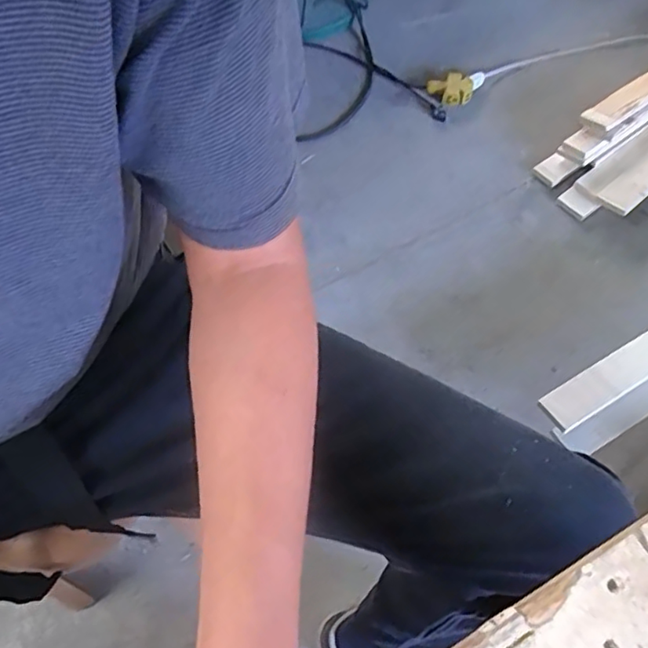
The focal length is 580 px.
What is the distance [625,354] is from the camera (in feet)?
3.119

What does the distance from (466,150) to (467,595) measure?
1198mm

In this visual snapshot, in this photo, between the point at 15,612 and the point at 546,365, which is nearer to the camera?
the point at 15,612

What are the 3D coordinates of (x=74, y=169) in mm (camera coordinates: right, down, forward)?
(-112, -70, 261)

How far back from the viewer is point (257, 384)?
0.328 m

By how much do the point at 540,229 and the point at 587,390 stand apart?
0.495 meters

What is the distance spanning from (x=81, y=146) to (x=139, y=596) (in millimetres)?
861

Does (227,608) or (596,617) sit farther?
(596,617)

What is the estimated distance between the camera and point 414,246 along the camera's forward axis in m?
1.364

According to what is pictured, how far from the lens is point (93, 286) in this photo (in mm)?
321

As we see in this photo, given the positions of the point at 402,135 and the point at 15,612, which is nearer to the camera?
the point at 15,612

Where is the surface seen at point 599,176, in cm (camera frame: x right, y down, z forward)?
(66.6, -35.5, 139.8)

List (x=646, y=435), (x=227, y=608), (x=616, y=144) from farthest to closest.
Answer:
(x=616, y=144)
(x=646, y=435)
(x=227, y=608)

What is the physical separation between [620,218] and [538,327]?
0.346 m

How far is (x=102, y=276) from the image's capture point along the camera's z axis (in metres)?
0.319

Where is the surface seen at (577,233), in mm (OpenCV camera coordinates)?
(547, -196, 1252)

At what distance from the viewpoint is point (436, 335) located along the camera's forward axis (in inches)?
46.10

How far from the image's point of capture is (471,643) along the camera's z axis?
1.051 ft

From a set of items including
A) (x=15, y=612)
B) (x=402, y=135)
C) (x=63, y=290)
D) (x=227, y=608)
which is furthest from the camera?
(x=402, y=135)

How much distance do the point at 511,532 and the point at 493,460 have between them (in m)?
0.051

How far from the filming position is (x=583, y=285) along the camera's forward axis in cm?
119.2

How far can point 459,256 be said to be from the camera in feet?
4.347

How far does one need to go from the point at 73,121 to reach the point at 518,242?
1.192m
